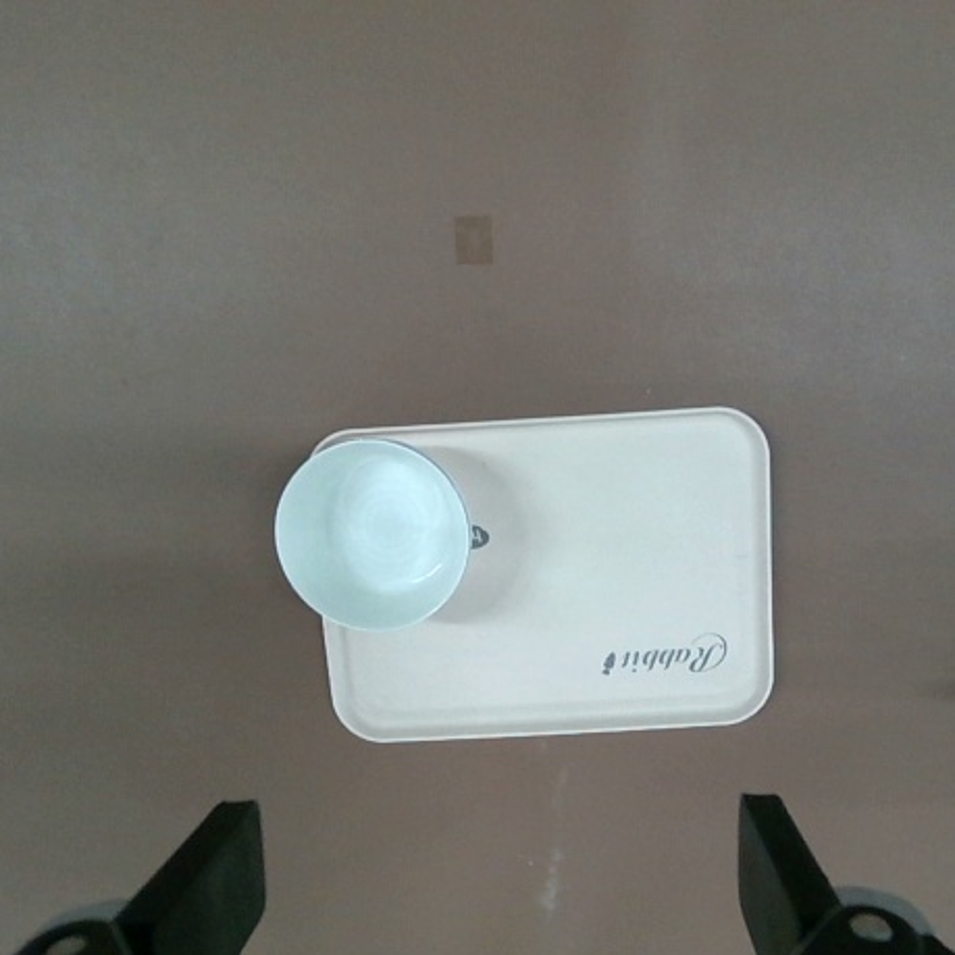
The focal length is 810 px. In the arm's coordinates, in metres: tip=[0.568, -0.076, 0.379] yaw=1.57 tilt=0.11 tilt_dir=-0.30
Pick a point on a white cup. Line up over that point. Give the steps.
White cup: at (375, 531)
Where the gripper would land: (559, 489)
Gap right in the picture: about -0.122 m
Gap up in the picture: about -0.023 m
Picture right, in the arm's axes = (cos(yaw), sin(yaw)) = (cos(1.57), sin(1.57)) = (0.001, 1.000)
Picture up, in the arm's axes = (-sin(yaw), cos(yaw)) = (-1.000, 0.001)
Move = gap right * picture right + gap up * picture up = -0.122 * (0.001, 1.000) + (-0.023) * (-1.000, 0.001) = (0.023, -0.122) m
Target = tip + move = (0.568, -0.076) + (0.023, -0.122) = (0.591, -0.198) m
Length of the move = sqrt(0.023^2 + (-0.122)^2) = 0.124 m
Lined up before moving (within 0.02 m)? 0.124 >= 0.02, so no
